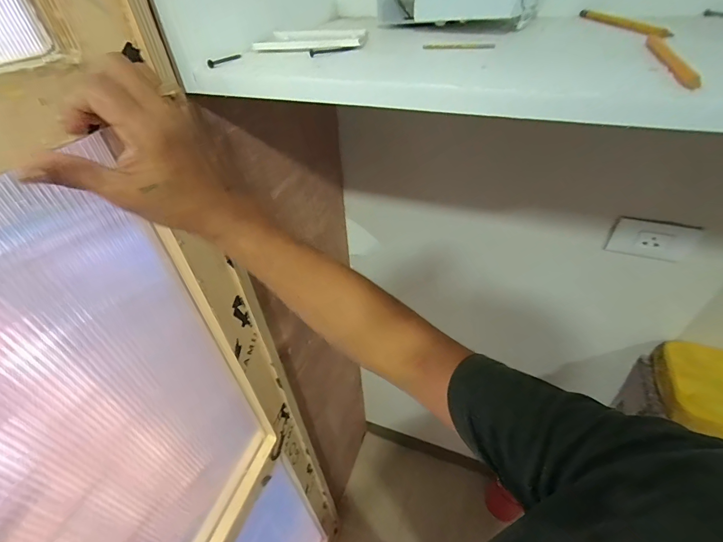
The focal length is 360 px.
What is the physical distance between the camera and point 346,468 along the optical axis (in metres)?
1.386

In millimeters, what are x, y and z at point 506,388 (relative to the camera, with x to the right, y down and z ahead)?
(125, 101, 309)

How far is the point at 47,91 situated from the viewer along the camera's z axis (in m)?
0.248

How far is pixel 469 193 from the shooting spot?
68.0 centimetres

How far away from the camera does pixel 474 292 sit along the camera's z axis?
0.874 meters

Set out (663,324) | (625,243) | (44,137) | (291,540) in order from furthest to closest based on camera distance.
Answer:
(291,540), (663,324), (625,243), (44,137)

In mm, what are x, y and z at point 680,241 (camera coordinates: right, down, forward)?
(515, -48, 578)

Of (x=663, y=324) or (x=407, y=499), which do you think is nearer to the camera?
(x=663, y=324)

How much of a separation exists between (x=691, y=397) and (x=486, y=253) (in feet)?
1.411

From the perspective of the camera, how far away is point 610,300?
29.17 inches

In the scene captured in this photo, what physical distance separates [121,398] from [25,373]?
0.432 metres

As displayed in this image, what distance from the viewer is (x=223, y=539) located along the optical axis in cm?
57.9

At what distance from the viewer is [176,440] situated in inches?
79.20

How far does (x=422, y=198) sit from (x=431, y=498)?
3.993 feet

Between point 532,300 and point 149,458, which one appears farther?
point 149,458

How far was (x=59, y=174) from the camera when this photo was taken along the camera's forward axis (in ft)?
0.795

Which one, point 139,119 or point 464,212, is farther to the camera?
point 464,212

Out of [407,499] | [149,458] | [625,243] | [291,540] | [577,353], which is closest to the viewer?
[625,243]

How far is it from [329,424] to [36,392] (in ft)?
5.133

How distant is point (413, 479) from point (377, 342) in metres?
1.325

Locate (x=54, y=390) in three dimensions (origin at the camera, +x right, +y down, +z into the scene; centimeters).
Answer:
(-151.3, 58.7, 176.2)

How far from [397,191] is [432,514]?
125.4 cm

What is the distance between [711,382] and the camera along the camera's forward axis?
63.0 cm
